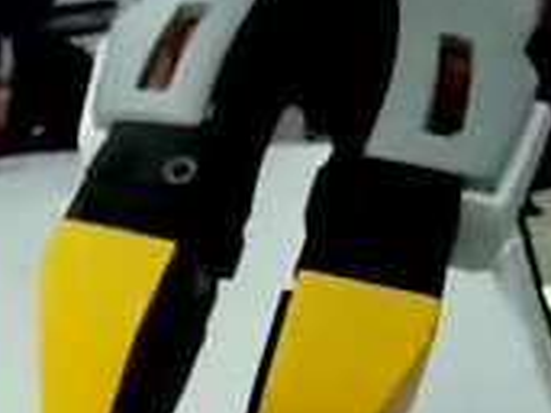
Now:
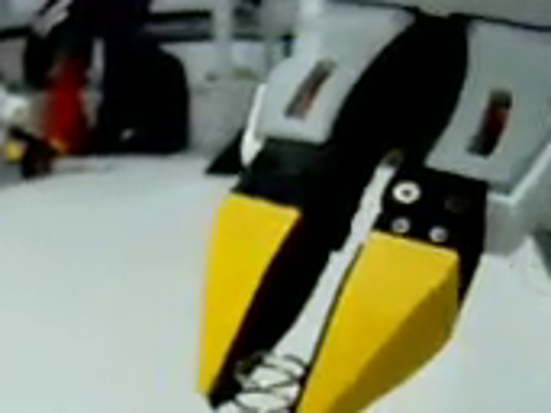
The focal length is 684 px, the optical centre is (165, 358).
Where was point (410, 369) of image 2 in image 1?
moved
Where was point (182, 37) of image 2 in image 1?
[88, 28]
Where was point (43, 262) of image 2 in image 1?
out of view
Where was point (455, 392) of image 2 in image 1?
hidden
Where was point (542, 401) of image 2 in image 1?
[479, 373]
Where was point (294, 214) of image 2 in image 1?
moved
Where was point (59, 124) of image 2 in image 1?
out of view
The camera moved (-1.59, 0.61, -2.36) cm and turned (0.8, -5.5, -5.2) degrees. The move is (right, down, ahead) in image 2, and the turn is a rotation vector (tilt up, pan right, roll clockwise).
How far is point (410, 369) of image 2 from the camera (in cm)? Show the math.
In image 1: it moved, so can't triangulate
Depth ≈ 13.5 cm
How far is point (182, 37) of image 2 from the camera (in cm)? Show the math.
In image 1: (88, 28)
Lens distortion: too large to triangulate
Depth ≈ 228.9 cm
